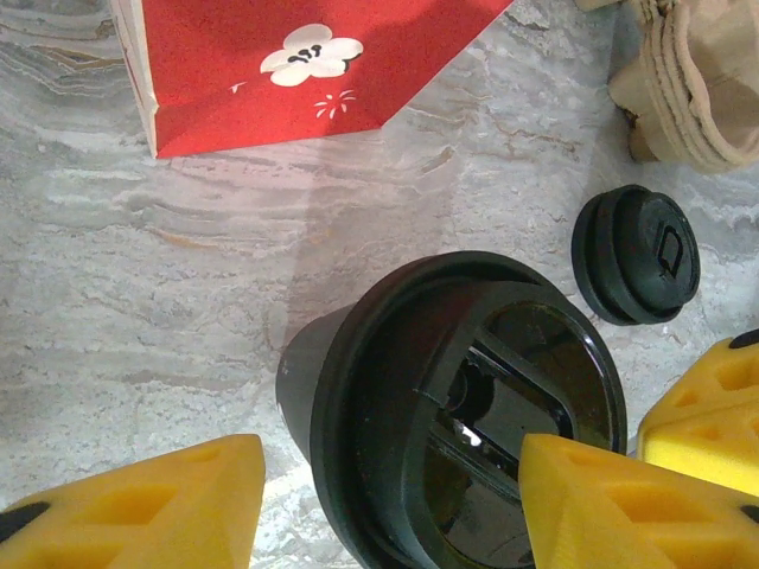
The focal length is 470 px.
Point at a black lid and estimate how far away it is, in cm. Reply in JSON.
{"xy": [636, 263], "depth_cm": 26.4}
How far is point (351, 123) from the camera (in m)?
0.221
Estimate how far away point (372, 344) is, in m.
0.124
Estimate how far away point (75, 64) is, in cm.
18.1
